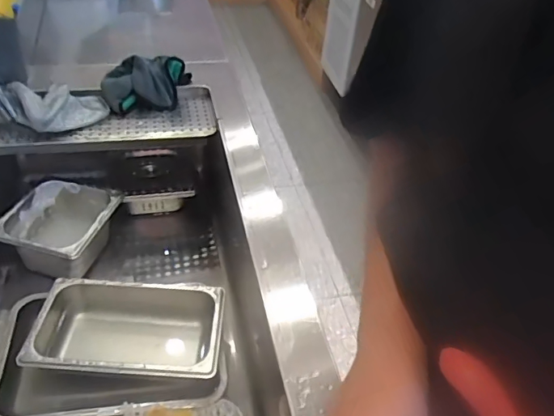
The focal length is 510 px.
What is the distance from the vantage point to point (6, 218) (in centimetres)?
76.6

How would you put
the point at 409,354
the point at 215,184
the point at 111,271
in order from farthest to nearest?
1. the point at 215,184
2. the point at 111,271
3. the point at 409,354

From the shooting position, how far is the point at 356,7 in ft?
7.424

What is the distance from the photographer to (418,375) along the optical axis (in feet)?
1.172

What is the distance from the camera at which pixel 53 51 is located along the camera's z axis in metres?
1.175

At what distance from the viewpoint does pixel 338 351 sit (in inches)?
59.55

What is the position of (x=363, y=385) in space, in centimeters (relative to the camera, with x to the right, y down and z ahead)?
(6.2, 12.8, 36.9)

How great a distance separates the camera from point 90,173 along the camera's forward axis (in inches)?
39.35

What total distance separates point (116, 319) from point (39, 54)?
711 mm

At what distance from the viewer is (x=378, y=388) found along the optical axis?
365mm

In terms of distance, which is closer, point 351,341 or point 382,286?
point 382,286

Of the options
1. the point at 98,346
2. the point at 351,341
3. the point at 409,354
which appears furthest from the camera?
the point at 351,341

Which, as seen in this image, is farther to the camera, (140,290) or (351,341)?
(351,341)

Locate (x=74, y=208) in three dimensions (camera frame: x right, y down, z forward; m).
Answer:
(-0.367, 0.001, 0.897)

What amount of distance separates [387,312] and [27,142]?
2.160 ft

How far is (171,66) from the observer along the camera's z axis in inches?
35.31

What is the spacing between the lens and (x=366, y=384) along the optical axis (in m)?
0.368

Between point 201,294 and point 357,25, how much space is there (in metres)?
1.952

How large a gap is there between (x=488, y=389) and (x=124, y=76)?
83.1 centimetres

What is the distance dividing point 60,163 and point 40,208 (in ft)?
0.504

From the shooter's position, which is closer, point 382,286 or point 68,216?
point 382,286

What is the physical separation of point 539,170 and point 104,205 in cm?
73.4

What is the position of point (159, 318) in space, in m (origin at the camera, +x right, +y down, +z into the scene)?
(-0.173, 0.162, 0.737)
